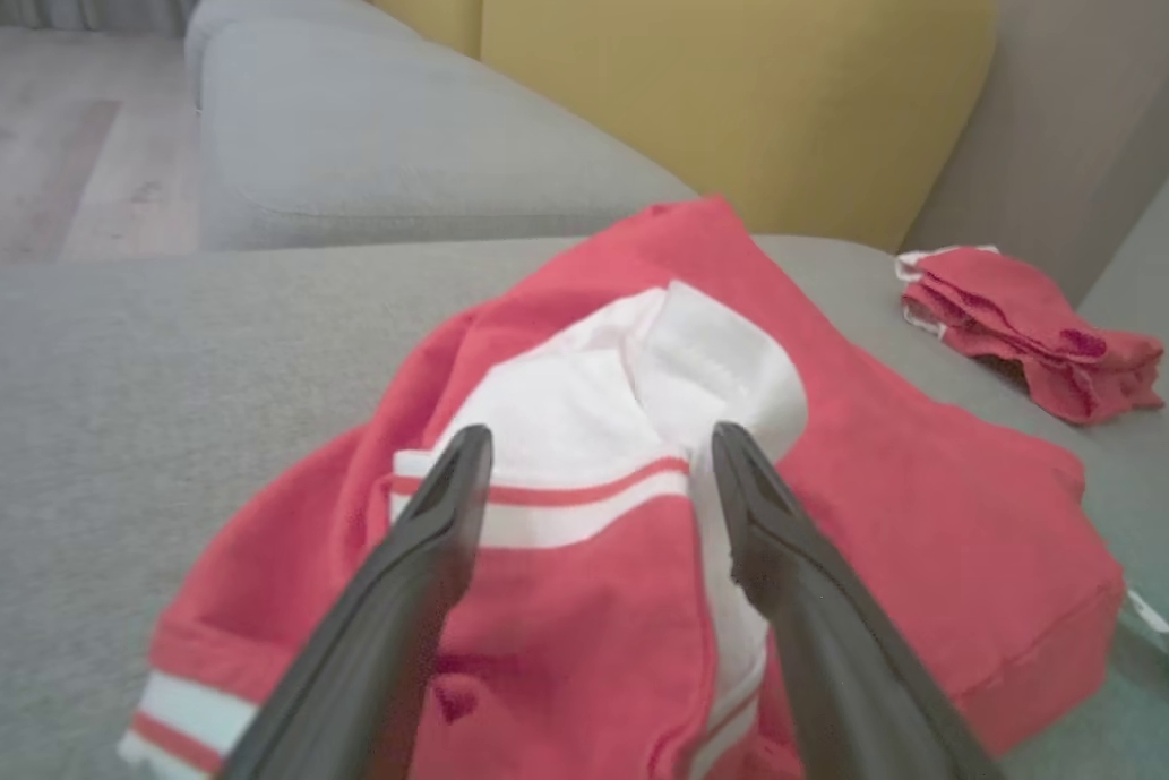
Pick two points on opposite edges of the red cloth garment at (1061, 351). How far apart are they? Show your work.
True span: about 20.2 cm
Endpoints: (901, 257), (1156, 407)
Span in pixels = sqrt((1156 - 901)^2 + (407 - 257)^2) = 296 px
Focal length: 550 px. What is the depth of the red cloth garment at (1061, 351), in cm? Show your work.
Distance from the camera = focal length * true span / span in pixels = 550 * 20.2 / 296 = 37.5 cm
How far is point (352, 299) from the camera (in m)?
0.267
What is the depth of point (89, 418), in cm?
17.5
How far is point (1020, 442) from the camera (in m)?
0.255
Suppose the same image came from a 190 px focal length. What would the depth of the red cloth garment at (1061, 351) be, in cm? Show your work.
Distance from the camera = focal length * true span / span in pixels = 190 * 20.2 / 296 = 13.0 cm
